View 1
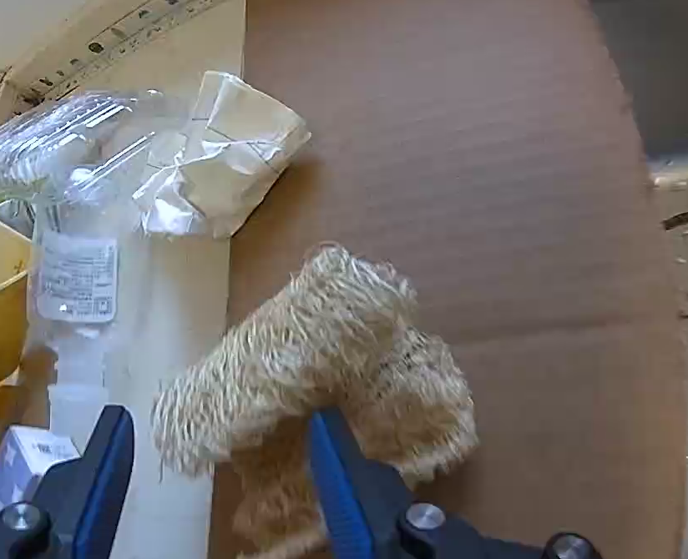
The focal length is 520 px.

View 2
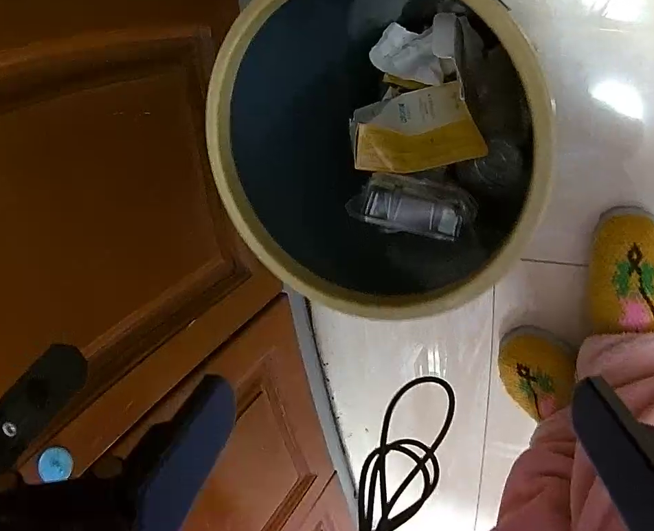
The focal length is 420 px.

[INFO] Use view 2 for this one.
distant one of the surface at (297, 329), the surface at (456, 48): The surface at (297, 329)
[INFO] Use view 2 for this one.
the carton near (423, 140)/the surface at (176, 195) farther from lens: The surface at (176, 195)
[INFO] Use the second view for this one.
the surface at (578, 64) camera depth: 0.317 m
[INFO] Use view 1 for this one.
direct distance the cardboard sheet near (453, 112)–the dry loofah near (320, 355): 0.104 m
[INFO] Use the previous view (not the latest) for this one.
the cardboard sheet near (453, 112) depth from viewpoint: 0.173 m
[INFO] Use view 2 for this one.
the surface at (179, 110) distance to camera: 0.393 m
